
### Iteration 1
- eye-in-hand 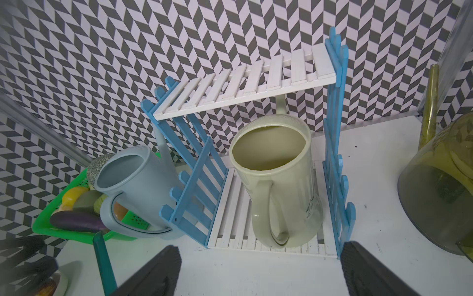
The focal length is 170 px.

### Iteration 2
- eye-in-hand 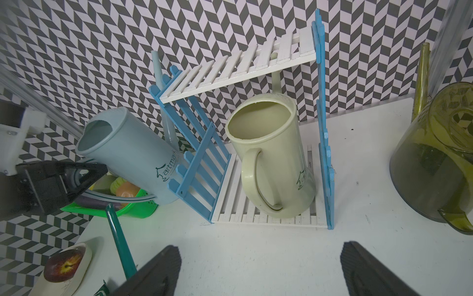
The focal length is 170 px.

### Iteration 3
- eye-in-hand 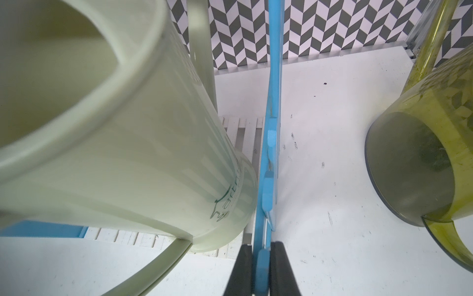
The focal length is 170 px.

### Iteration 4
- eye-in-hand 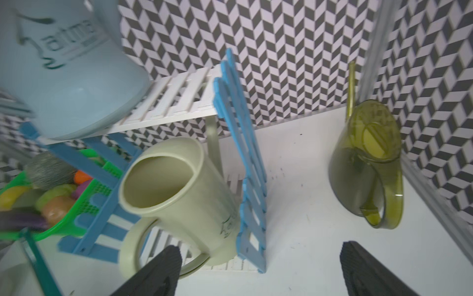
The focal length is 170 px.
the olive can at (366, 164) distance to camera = 10.2 in.
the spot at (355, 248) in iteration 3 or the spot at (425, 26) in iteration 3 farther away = The spot at (425, 26) in iteration 3.
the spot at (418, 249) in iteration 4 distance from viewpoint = 11.2 in.
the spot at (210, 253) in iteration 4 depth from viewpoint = 11.0 in.
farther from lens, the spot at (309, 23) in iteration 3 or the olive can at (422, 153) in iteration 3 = The spot at (309, 23) in iteration 3.
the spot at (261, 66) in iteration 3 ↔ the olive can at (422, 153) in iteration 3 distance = 12.2 in.
